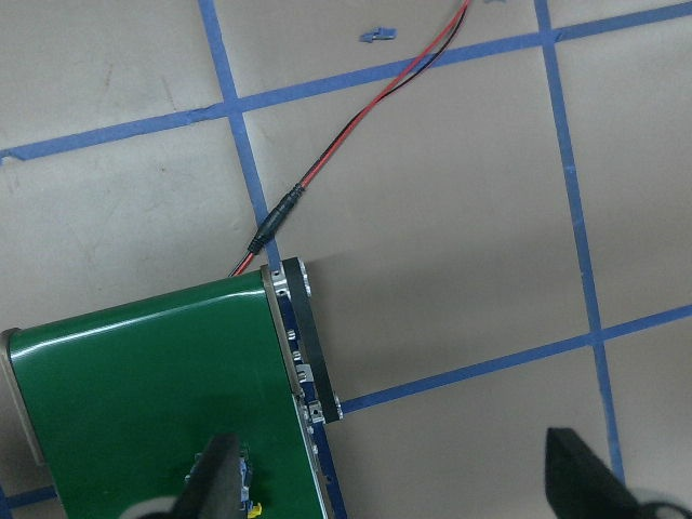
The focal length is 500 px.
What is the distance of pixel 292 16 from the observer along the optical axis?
1.160 feet

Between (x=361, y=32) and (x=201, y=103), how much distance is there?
125 mm

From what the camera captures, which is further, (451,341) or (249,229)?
(451,341)

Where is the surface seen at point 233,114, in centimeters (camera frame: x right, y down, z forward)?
(-8.2, -10.5, 35.7)

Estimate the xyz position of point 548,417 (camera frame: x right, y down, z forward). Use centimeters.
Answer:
(16.7, 13.1, 41.9)

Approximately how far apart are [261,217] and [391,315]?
125 mm

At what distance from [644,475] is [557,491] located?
0.385 metres

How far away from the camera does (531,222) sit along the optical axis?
39.6 cm

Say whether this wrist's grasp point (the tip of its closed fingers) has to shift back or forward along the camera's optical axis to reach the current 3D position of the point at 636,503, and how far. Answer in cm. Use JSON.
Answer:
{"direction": "back", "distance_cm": 4.9}

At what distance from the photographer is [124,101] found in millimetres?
346

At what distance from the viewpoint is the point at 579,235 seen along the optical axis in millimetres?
403

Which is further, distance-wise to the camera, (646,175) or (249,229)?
(646,175)

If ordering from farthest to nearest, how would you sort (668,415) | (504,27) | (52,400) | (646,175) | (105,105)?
(668,415) > (646,175) > (504,27) > (105,105) > (52,400)

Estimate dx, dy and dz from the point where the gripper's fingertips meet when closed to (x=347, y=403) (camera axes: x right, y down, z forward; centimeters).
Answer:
(-1.4, 5.4, 23.4)

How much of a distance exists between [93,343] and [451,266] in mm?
254

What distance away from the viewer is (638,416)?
0.430 meters

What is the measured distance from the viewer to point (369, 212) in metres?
0.378

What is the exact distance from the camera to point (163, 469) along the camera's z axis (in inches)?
12.07

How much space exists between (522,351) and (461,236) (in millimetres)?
110

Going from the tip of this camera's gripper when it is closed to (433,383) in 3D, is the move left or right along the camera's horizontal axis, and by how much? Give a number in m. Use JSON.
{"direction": "right", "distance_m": 0.055}

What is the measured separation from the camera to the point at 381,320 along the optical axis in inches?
15.34

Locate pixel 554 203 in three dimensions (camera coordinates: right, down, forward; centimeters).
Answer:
(16.2, -4.6, 39.7)

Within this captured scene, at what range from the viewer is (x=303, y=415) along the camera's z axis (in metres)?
0.319

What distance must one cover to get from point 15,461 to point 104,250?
171mm

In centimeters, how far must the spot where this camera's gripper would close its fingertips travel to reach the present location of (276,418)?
16.7

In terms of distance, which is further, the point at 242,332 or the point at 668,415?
the point at 668,415

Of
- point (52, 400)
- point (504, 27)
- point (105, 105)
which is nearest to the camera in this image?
point (52, 400)
